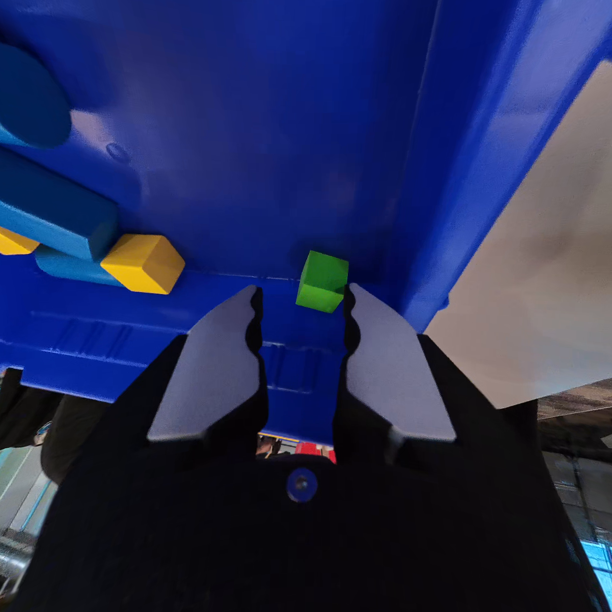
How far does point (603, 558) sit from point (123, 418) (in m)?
5.66

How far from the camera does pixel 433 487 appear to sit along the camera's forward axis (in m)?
0.05

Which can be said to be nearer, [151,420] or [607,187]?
[151,420]

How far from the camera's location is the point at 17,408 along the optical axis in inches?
37.01

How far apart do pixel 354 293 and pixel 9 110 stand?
139 millimetres

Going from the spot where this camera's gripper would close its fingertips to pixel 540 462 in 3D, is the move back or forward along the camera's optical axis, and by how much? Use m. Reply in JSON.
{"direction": "forward", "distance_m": 0.530}

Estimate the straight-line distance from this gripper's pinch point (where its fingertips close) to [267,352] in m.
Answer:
0.05

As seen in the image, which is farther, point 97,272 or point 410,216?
point 97,272

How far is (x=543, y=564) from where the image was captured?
43mm

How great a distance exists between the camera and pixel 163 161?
0.12m

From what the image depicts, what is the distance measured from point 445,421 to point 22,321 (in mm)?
288

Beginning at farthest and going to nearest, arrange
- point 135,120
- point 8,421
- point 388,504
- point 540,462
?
point 8,421
point 540,462
point 135,120
point 388,504

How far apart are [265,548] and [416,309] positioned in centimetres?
8.9

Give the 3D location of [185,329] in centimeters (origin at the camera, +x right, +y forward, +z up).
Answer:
(-8.4, 18.0, -1.6)

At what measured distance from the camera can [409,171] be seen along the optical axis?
9.7cm

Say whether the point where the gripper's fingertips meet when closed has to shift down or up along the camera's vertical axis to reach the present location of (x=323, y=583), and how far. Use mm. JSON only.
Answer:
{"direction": "down", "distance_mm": 51}

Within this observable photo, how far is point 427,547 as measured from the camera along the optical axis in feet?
0.14

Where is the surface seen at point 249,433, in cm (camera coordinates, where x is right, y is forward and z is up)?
(-1.6, 7.2, -3.6)

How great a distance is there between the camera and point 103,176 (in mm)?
135

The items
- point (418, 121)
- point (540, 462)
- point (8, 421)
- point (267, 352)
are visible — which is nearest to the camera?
point (418, 121)

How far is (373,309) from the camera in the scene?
0.345 feet

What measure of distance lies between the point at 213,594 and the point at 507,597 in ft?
0.14

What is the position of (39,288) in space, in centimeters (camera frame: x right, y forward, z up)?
(-21.5, 20.7, 1.4)

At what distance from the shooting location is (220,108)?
98mm

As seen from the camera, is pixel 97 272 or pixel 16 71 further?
pixel 97 272

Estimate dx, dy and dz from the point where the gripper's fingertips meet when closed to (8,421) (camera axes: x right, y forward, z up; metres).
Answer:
(-1.061, 0.775, -0.424)

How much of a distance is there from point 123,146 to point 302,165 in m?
0.08
